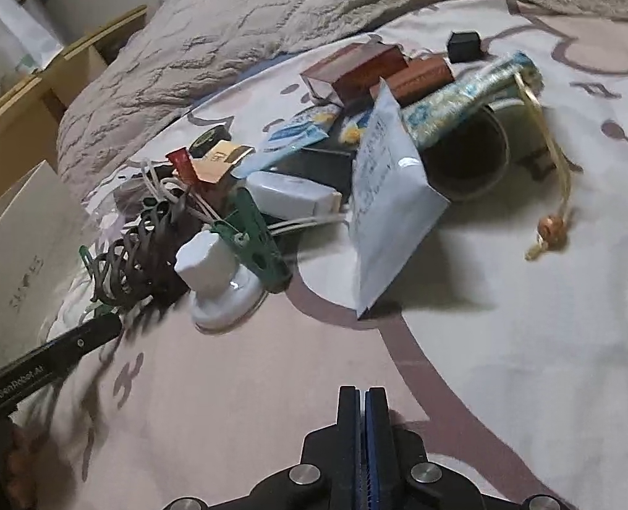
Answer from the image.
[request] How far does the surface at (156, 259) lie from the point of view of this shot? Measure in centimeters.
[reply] 21.7 cm
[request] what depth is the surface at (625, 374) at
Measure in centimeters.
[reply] 8.3 cm
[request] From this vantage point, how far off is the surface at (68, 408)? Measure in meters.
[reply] 0.224 m
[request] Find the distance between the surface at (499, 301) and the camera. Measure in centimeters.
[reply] 12.4 cm
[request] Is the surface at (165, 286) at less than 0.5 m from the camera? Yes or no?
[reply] yes
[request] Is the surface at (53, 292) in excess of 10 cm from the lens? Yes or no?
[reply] yes
